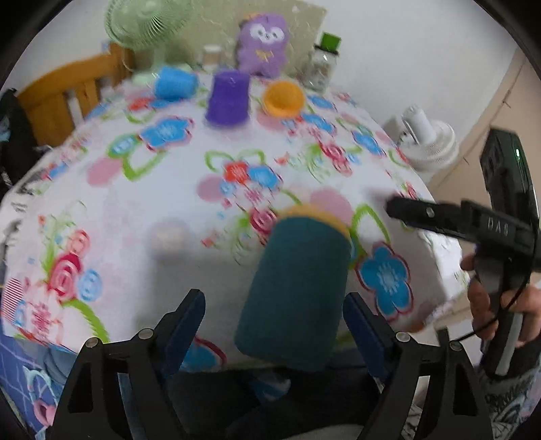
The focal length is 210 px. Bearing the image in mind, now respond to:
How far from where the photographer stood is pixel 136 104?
11.12 inches

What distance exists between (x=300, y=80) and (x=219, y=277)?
597mm

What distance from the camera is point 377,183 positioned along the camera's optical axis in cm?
29.2

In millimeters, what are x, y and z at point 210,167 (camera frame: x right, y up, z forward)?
(-72, 80, 227)

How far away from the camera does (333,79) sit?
56.5 cm

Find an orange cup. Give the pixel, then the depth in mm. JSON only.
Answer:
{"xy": [283, 98], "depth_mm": 321}

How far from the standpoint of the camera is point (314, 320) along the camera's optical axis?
10.7 centimetres

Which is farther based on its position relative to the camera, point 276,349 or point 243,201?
point 243,201

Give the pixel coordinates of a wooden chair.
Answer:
(68, 92)

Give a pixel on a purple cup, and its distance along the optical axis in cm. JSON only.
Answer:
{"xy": [226, 98], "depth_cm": 23.2}

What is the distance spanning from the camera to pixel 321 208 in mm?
231

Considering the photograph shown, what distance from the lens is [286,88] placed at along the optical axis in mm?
288

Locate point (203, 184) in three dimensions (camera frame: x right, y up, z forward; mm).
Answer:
(-74, 55, 211)

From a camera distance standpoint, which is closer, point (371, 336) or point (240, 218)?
point (371, 336)

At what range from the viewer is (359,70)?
1.729 ft

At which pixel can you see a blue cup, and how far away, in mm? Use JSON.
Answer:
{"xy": [175, 82], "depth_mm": 268}

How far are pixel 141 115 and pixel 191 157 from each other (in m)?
0.18

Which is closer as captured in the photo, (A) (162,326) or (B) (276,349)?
(A) (162,326)

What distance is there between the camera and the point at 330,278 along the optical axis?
12.3cm

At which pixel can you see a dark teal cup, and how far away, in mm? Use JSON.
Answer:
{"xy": [298, 290], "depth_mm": 114}

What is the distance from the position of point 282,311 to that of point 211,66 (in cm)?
66.1

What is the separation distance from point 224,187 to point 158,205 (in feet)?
0.24
